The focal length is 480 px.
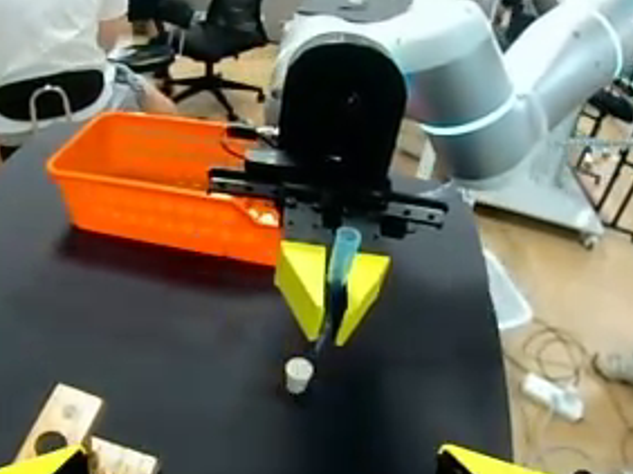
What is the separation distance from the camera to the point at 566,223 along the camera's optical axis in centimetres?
205.9

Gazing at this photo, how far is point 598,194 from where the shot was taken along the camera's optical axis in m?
2.537

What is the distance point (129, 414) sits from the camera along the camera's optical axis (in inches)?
13.76

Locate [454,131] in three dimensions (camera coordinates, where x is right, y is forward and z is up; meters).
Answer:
(0.123, 0.406, 0.094)

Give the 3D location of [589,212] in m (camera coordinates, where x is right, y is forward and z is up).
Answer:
(1.417, 2.187, 0.154)

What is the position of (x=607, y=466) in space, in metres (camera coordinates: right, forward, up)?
(0.951, 1.183, -0.687)

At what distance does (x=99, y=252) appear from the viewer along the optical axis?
1.602ft

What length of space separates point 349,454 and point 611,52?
1.555 ft

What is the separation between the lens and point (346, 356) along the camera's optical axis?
1.434 ft

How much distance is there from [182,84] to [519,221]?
1.912 metres

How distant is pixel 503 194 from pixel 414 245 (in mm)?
1735

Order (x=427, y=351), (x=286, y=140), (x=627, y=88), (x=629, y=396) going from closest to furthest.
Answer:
1. (x=286, y=140)
2. (x=427, y=351)
3. (x=629, y=396)
4. (x=627, y=88)

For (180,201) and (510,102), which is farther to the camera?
(180,201)

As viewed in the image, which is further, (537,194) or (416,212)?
(537,194)

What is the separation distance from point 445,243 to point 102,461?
1.540 feet

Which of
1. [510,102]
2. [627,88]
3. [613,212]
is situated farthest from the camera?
[613,212]

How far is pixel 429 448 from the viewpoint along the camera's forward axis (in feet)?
1.218

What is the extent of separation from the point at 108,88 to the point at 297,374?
1104 millimetres

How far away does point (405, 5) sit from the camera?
2.036m

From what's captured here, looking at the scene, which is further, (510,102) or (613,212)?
(613,212)

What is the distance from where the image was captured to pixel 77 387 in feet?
1.173

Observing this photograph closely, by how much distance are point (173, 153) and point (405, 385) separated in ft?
1.287

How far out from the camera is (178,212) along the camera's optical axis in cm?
47.0
